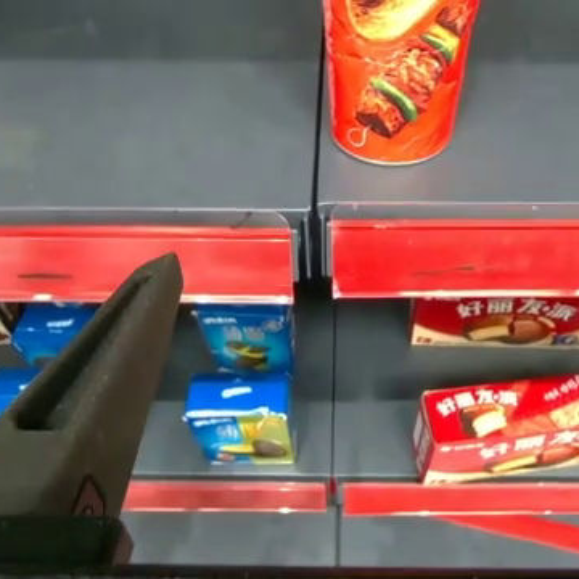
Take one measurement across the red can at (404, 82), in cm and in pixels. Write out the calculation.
Actual span ≈ 6.0 cm
Endpoints: (330, 82), (462, 82)
Span in pixels = 462 - 330 = 132 px
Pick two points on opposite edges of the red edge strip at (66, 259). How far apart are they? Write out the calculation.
Actual span ≈ 3.8 cm
Endpoints: (66, 225), (66, 300)
Span in pixels = 300 - 225 = 75 px
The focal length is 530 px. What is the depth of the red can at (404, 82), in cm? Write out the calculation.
Depth = focal length * actual span / span in pixels = 530 * 6.0 / 132 = 24.1 cm
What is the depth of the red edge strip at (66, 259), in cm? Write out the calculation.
Depth = focal length * actual span / span in pixels = 530 * 3.8 / 75 = 26.9 cm
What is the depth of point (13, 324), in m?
0.566
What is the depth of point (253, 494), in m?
0.521
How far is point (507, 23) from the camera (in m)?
0.339
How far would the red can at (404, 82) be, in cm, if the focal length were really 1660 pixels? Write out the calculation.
Depth = focal length * actual span / span in pixels = 1660 * 6.0 / 132 = 75.5 cm
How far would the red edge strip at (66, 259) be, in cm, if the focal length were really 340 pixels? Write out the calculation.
Depth = focal length * actual span / span in pixels = 340 * 3.8 / 75 = 17.2 cm
